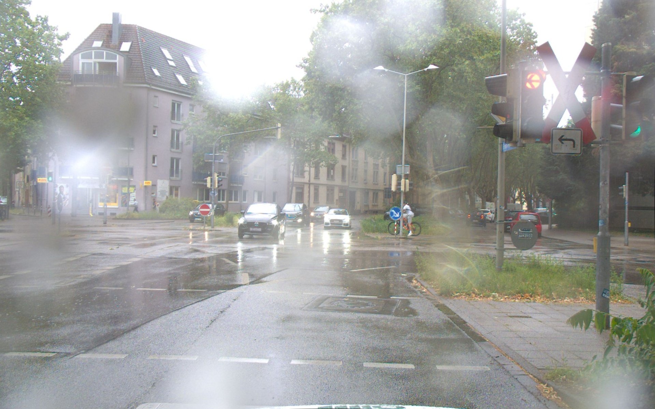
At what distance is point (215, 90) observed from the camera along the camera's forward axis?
175 feet

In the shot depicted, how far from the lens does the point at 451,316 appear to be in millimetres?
7623

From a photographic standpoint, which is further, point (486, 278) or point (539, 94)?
point (486, 278)

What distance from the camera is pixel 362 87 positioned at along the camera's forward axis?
36064 millimetres

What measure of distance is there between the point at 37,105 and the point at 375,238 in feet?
87.6

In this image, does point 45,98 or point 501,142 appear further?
point 45,98

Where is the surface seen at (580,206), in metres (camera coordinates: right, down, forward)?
(21.13, 0.41, 47.09)

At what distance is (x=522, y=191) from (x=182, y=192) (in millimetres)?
52706

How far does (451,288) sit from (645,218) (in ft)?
11.0

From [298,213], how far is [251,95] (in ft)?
68.3

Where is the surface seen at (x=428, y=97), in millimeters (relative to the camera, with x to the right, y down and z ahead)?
(6180, -6358, 35549)

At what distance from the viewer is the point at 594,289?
31.5 feet

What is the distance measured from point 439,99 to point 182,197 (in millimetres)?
31917

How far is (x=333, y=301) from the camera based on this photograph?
27.9 ft

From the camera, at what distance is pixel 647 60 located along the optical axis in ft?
21.9

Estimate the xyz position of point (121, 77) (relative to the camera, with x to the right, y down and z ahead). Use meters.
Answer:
(-20.23, -11.22, 52.61)

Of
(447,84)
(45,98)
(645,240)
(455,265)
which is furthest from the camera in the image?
(45,98)

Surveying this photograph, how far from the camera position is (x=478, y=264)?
11664mm

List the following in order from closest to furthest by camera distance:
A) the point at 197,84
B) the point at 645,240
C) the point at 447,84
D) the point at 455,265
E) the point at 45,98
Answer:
the point at 645,240 → the point at 455,265 → the point at 447,84 → the point at 45,98 → the point at 197,84

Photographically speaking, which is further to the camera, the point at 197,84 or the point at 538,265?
the point at 197,84

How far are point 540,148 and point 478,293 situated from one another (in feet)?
9.88

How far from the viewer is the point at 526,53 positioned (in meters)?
7.04

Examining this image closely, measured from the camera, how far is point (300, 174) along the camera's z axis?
75.1 metres
